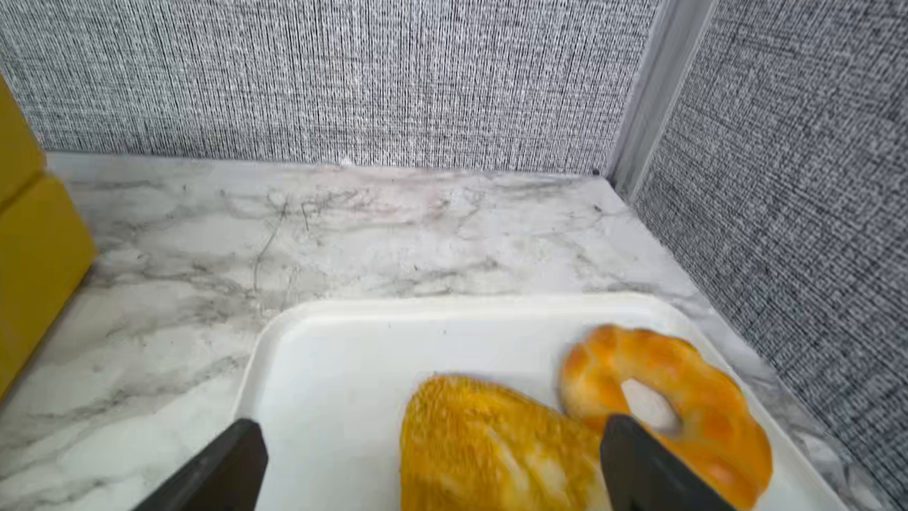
The image puts the bread loaf at a depth of 5.5 inches.
The image puts the white tray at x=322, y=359 at a depth of 9.2 inches.
The image puts the doughnut at a depth of 8.4 inches.
Pointing the fingers straight at the bread loaf calls for a shift of 0.8 inches right and 2.0 inches down.
The left-right offset of the doughnut with respect to the end effector is 5.6 inches right.
